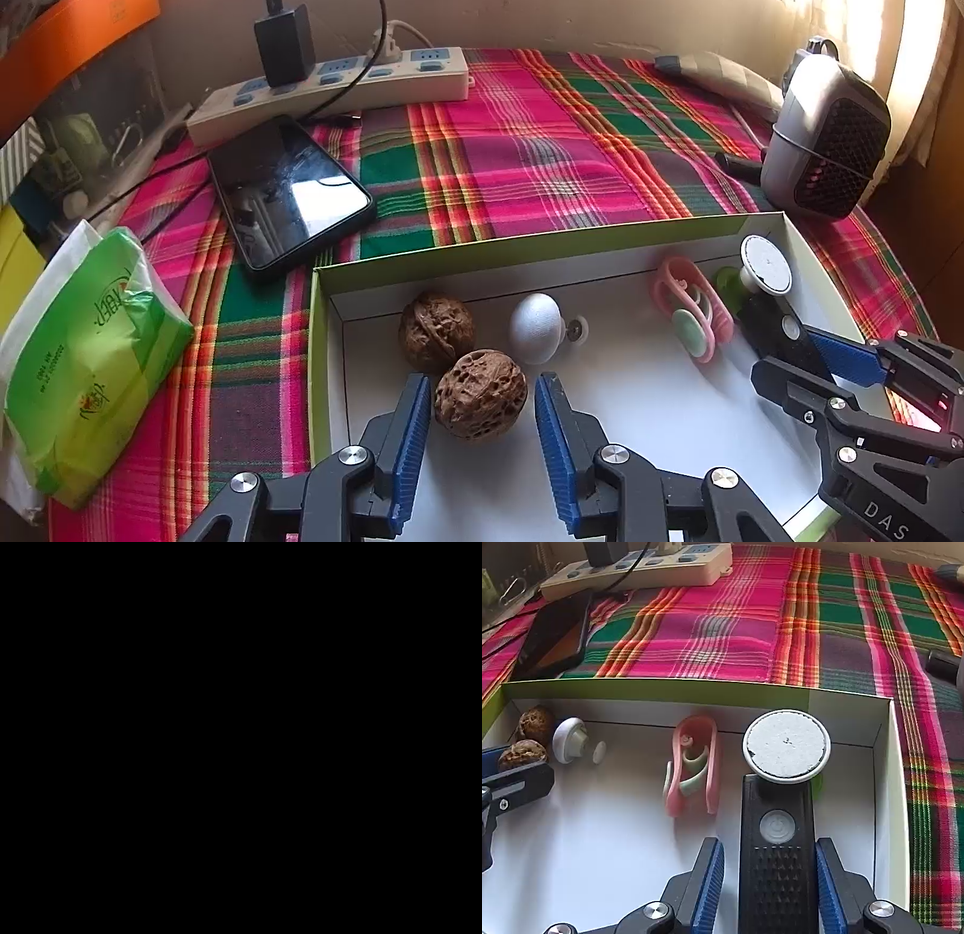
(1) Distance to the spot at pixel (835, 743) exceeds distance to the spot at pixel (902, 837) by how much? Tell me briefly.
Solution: Roughly 6.6cm.
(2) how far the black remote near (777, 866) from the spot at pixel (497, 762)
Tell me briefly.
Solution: About 16.4cm, straight-line.
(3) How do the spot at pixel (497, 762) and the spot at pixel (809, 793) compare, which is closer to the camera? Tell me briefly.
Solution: Closer: the spot at pixel (809, 793)
